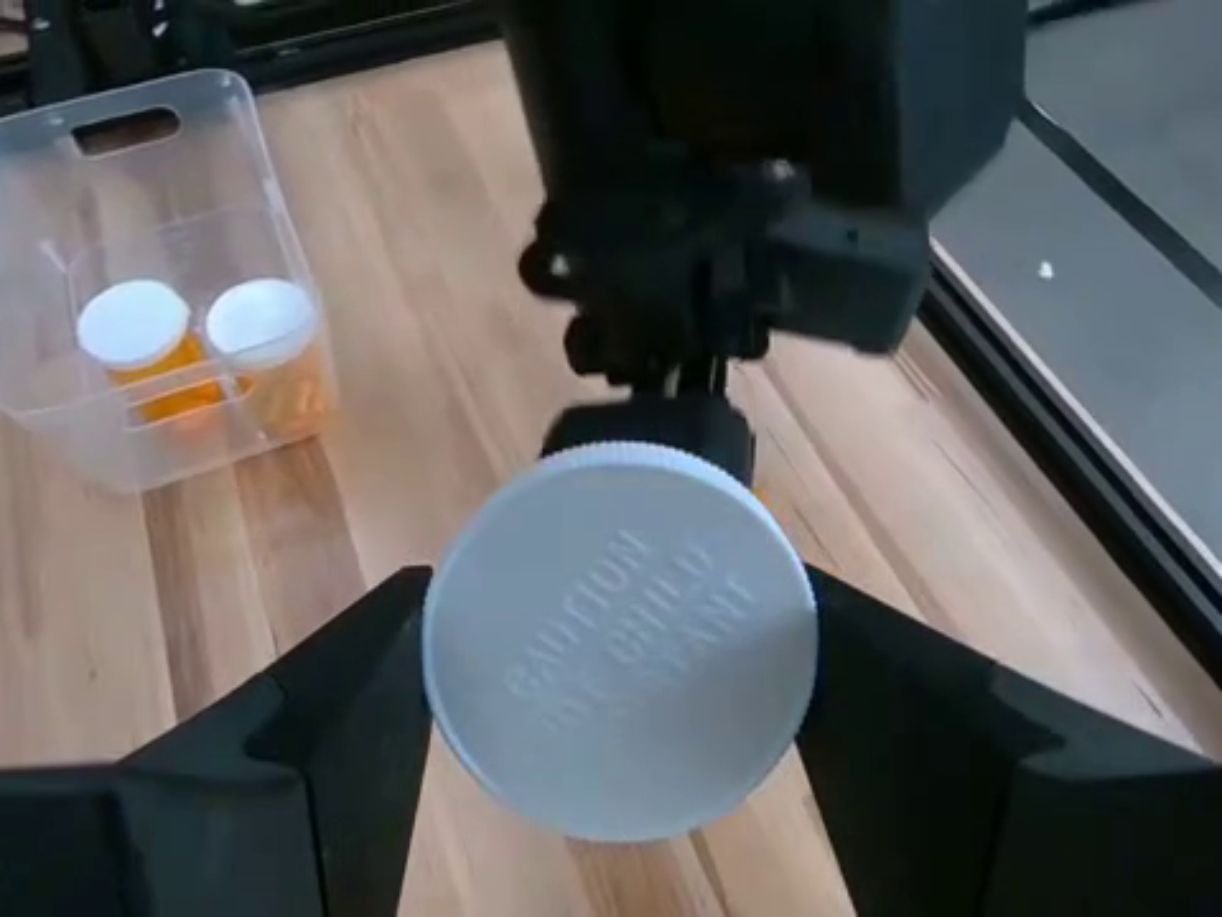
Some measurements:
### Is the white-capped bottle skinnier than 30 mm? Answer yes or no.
No

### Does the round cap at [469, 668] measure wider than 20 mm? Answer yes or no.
Yes

